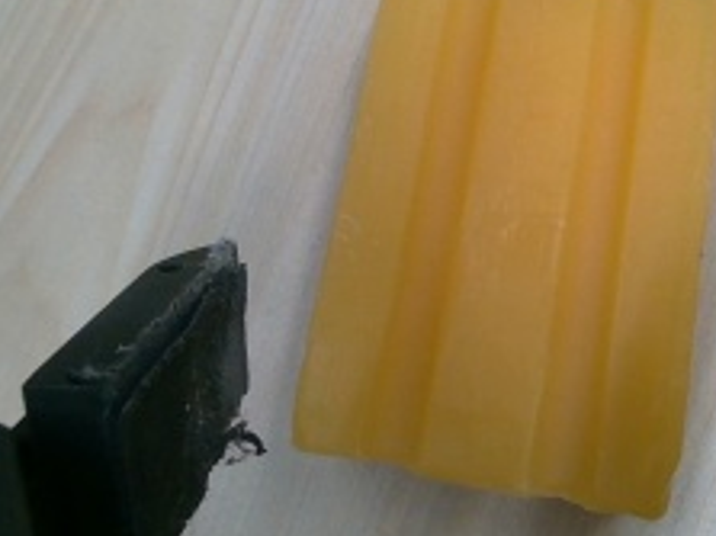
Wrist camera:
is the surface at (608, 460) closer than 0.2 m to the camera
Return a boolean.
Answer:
True
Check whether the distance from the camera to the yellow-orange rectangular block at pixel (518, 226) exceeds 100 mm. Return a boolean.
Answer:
True
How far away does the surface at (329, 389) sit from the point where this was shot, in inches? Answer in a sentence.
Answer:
The surface at (329, 389) is at a depth of 5.2 in.
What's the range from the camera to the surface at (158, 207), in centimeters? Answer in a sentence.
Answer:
Seen from the camera, the surface at (158, 207) lies at a depth of 18.3 cm.
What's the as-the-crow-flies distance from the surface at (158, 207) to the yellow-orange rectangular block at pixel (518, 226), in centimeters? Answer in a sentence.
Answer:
The Euclidean distance from the surface at (158, 207) to the yellow-orange rectangular block at pixel (518, 226) measures 9.7 cm.
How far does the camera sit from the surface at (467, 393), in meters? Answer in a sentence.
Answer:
The surface at (467, 393) sits 0.126 m from the camera.
